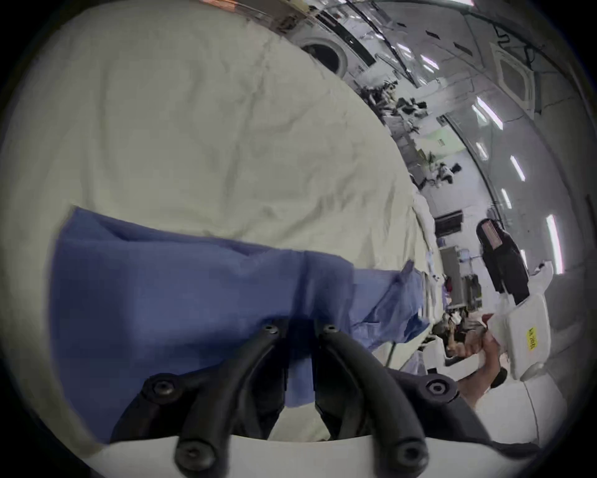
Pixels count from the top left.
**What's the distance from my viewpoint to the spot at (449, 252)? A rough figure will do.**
275 centimetres

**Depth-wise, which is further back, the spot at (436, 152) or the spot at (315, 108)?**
the spot at (436, 152)

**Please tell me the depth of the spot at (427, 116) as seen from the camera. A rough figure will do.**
419 centimetres

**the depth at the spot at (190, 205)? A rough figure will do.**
10 centimetres

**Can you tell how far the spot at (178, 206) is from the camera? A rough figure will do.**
10 centimetres

